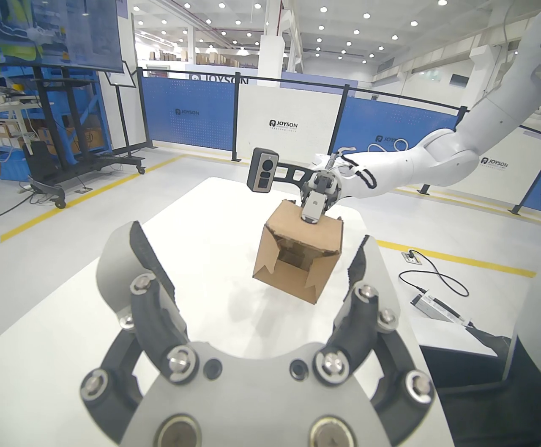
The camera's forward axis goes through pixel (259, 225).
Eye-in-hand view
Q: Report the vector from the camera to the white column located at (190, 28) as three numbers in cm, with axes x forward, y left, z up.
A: (416.1, 148.0, 436.7)
